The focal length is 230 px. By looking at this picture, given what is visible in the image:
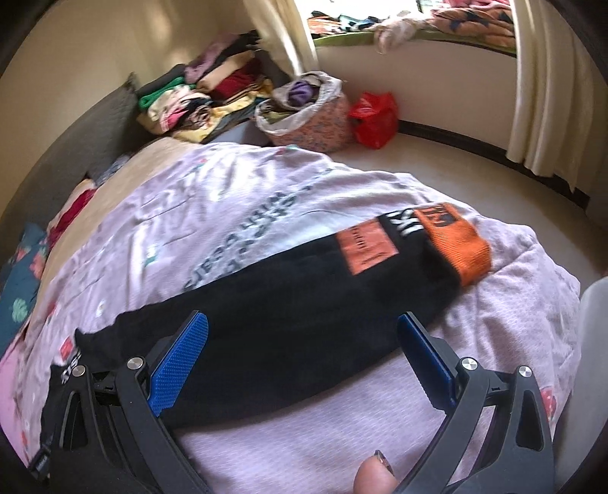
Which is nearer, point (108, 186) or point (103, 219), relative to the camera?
point (103, 219)

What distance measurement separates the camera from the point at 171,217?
1.196 ft

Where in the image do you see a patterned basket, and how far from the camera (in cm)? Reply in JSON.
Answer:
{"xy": [308, 114], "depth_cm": 107.6}

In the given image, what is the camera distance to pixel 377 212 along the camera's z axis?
0.221 m

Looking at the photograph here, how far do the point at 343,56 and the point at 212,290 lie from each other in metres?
1.557

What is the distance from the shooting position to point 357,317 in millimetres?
160

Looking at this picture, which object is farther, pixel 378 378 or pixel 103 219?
pixel 103 219

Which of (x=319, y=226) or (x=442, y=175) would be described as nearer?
(x=319, y=226)

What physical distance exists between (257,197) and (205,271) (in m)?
0.118

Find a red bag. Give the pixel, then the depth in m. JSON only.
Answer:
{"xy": [374, 117], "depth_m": 1.080}

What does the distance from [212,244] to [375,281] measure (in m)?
0.187

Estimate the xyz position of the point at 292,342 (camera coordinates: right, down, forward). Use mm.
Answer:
(-7, 68, 160)

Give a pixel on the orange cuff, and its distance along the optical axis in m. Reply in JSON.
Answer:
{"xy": [456, 243], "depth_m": 0.159}

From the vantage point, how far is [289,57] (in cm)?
111.4

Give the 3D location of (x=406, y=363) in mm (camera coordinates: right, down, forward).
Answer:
(71, 77, 134)

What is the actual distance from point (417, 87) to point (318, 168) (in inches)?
47.39

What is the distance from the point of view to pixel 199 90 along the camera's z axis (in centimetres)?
113.0

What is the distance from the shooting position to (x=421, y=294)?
0.154 metres

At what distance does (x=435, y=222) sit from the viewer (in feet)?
0.592

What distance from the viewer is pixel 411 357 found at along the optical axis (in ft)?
0.288
